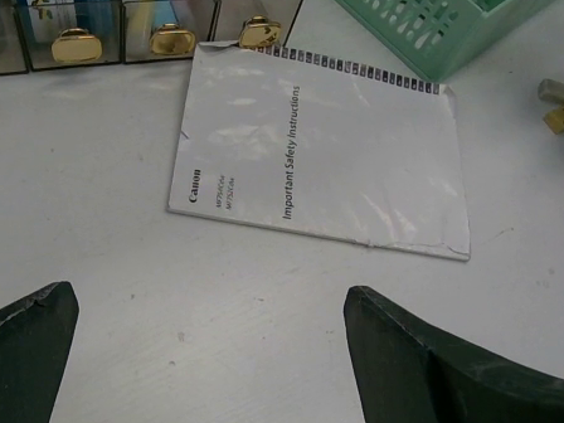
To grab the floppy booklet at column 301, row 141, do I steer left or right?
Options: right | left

right

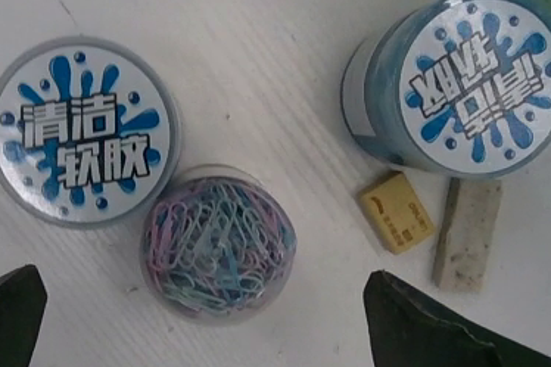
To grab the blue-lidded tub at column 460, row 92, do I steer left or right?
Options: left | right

right

